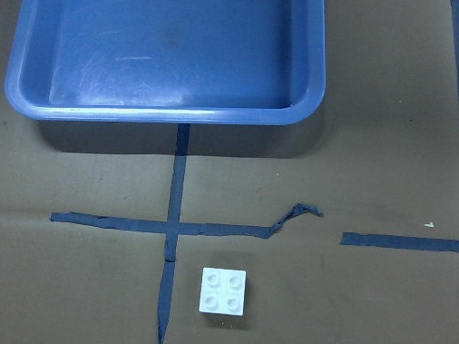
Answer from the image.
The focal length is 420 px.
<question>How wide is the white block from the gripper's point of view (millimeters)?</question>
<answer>31mm.</answer>
